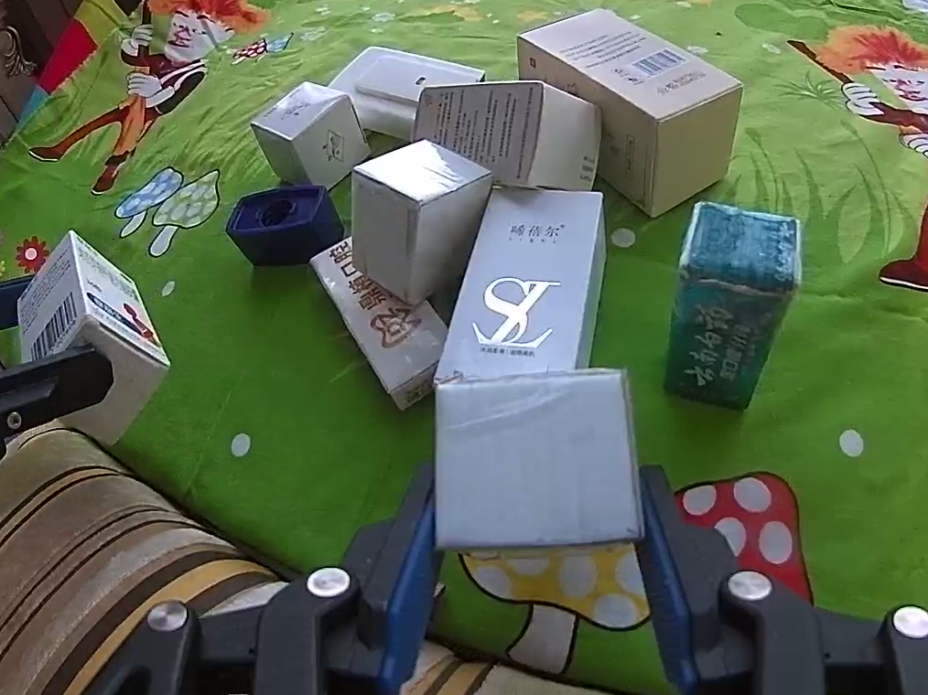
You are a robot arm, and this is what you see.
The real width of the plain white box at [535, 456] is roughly 3.8 centimetres.
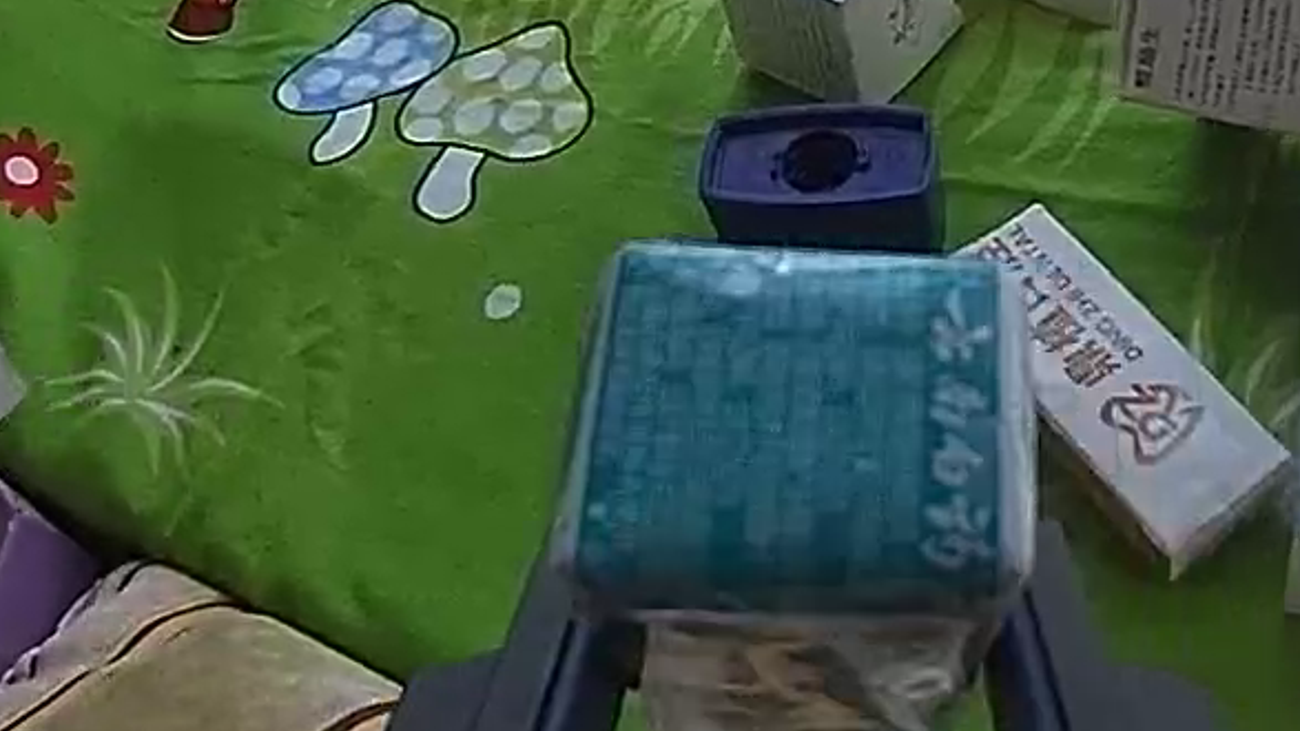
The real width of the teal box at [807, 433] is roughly 3.0 centimetres.
